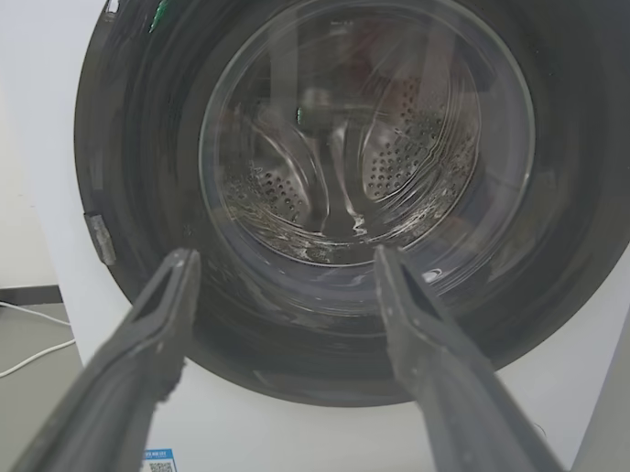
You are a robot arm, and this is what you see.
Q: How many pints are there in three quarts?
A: There are six pints in three quarts.
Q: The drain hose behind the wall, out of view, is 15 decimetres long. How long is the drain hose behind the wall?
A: The drain hose is 15 decimetres long.
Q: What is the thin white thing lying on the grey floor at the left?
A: A cable.
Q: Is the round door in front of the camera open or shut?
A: Shut.
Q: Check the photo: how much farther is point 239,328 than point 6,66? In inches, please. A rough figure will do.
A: 4 in
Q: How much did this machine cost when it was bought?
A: I can't tell its price from the photo.
